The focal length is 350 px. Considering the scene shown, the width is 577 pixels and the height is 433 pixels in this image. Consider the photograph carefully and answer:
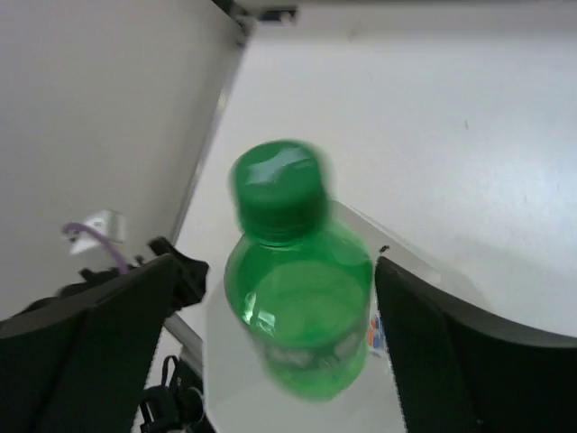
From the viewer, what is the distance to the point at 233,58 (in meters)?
0.80

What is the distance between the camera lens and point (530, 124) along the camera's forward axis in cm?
42.1

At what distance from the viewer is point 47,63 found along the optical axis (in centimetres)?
60.0

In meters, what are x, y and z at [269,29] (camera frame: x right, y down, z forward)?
(-0.041, -0.400, 0.728)

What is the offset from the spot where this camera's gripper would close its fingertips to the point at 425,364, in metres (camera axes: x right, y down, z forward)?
(0.044, 0.023, -0.053)

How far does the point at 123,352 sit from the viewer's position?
0.10 metres

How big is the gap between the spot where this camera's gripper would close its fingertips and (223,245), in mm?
604

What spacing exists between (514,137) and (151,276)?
0.46 m

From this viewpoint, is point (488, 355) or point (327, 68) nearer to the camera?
point (488, 355)

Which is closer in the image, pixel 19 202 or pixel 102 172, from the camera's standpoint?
pixel 19 202

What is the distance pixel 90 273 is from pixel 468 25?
0.57 m

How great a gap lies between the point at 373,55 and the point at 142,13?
17.96 inches

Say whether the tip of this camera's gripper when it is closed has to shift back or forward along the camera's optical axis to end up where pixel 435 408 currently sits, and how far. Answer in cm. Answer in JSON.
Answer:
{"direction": "back", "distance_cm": 6.0}

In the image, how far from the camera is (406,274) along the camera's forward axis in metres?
0.12

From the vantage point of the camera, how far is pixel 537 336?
0.228ft

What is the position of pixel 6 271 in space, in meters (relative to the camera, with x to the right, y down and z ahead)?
(-0.537, 0.094, 0.665)

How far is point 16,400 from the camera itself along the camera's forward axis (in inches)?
2.58

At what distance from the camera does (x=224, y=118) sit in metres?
0.78

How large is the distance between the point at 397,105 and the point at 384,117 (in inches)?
0.96

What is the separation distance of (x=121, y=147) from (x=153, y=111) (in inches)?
4.13

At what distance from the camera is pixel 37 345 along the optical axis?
2.74 inches

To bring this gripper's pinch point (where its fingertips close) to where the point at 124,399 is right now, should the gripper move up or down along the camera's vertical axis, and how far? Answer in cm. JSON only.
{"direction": "down", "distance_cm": 3.8}

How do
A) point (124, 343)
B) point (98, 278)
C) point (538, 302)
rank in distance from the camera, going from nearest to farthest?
point (124, 343) < point (98, 278) < point (538, 302)

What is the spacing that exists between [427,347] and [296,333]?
0.210ft

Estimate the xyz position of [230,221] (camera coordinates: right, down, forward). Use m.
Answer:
(-0.121, -0.001, 0.733)

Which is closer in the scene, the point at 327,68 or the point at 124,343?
the point at 124,343

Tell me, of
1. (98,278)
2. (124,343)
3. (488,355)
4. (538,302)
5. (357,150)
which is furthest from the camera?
(357,150)
